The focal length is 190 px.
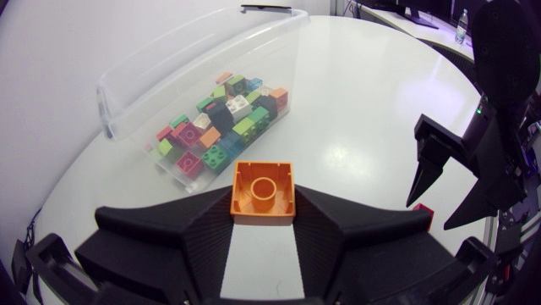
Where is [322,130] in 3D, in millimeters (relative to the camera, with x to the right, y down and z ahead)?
(101, -12, 313)

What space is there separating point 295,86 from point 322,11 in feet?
3.51

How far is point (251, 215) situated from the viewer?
0.302ft

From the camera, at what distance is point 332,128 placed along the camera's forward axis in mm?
313

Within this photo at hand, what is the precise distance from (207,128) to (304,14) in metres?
0.19

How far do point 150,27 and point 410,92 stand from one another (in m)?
0.71

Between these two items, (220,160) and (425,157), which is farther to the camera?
(220,160)

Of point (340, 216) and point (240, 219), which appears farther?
point (240, 219)

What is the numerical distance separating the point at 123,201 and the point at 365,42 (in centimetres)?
79.7

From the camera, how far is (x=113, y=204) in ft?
0.85

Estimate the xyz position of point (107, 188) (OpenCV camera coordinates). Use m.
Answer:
(-0.311, 0.101, 0.283)

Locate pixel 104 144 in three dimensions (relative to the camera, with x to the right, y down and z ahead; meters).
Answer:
(-0.404, 0.016, 0.367)

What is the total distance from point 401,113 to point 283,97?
253mm

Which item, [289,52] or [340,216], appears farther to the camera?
[289,52]

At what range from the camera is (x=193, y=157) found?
0.22 meters

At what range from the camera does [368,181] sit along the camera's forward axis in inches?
9.51

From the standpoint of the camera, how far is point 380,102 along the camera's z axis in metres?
0.34

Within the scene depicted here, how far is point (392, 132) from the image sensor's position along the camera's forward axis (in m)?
0.29

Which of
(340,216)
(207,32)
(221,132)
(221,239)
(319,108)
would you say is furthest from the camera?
(319,108)

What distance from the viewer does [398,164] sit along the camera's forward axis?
0.25 m

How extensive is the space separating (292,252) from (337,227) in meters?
0.19

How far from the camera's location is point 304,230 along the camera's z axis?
7.6 cm

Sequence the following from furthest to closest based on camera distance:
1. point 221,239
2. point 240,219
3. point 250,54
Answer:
1. point 250,54
2. point 240,219
3. point 221,239
